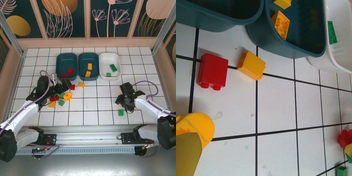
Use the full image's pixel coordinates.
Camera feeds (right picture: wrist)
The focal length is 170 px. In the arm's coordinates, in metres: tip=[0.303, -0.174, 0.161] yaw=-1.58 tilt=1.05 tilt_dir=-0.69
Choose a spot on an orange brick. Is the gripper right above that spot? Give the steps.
Orange brick: pixel (251, 65)
Going straight down, the gripper lands at: (186, 133)
Error right in the picture: about 0.072 m
Error up in the picture: about 0.100 m
Picture right, in the arm's axes = (cos(yaw), sin(yaw)) = (cos(-1.58), sin(-1.58)) = (-0.009, -1.000)
Picture up, in the arm's axes = (-sin(yaw), cos(yaw)) = (1.000, -0.009)
Move = error right * picture right + error up * picture up = 0.072 * (-0.009, -1.000) + 0.100 * (1.000, -0.009) = (0.099, -0.073) m
Goal = tip + move = (0.303, -0.174) + (0.099, -0.073) = (0.402, -0.247) m
Distance to move = sqrt(0.099^2 + (-0.073)^2) = 0.123 m
Lined up (within 0.02 m)? 0.123 >= 0.02, so no
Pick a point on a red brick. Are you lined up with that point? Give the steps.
Red brick: pixel (212, 71)
Going straight down, the gripper lands at: (186, 133)
Error right in the picture: about 0.013 m
Error up in the picture: about 0.076 m
Picture right, in the arm's axes = (cos(yaw), sin(yaw)) = (cos(-1.58), sin(-1.58)) = (-0.009, -1.000)
Picture up, in the arm's axes = (-sin(yaw), cos(yaw)) = (1.000, -0.009)
Move = error right * picture right + error up * picture up = 0.013 * (-0.009, -1.000) + 0.076 * (1.000, -0.009) = (0.076, -0.014) m
Goal = tip + move = (0.303, -0.174) + (0.076, -0.014) = (0.379, -0.188) m
Distance to move = sqrt(0.076^2 + (-0.014)^2) = 0.077 m
Lined up (within 0.02 m)? 0.077 >= 0.02, so no
